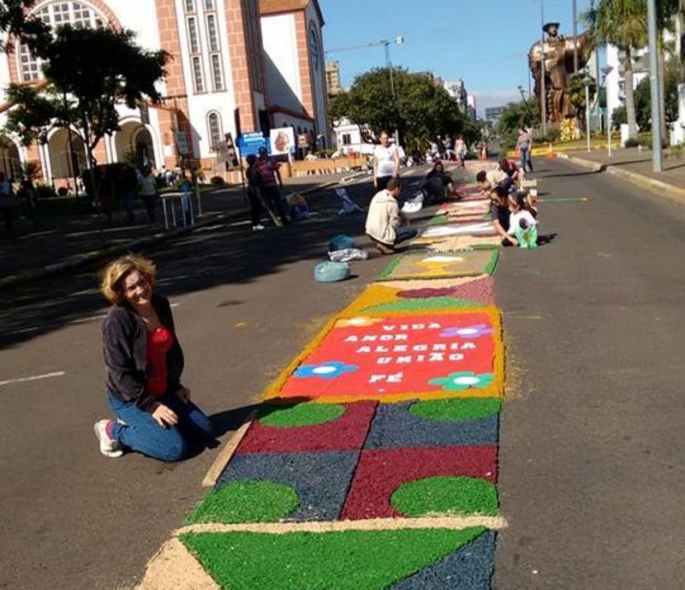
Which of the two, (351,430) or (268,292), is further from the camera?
(268,292)

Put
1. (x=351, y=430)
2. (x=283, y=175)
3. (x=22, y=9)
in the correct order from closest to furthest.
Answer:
(x=351, y=430)
(x=22, y=9)
(x=283, y=175)

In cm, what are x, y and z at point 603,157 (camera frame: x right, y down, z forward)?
(1216, -643, 3944)

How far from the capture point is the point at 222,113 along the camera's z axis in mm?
64062

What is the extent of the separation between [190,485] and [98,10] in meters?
66.1

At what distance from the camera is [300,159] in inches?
2623

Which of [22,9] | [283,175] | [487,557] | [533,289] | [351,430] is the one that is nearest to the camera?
[487,557]

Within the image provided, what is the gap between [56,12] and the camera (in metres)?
63.9

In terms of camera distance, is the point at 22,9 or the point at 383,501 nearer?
the point at 383,501

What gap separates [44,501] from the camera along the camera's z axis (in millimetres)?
4457

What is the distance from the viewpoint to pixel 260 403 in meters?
5.77

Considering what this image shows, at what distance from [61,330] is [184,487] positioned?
555 centimetres

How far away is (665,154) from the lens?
32875mm

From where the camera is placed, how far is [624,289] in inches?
351

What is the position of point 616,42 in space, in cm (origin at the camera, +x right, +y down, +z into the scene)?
(1505, -1389, 4650)

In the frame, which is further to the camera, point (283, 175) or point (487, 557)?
point (283, 175)

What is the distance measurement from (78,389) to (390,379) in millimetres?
2563

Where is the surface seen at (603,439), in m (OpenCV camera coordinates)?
(1.44, 0.80, 4.67)

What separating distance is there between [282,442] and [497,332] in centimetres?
286

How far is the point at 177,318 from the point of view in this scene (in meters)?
9.45

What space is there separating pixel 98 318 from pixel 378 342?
4359 millimetres

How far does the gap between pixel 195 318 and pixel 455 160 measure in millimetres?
48187

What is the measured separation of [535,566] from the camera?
3.38 meters
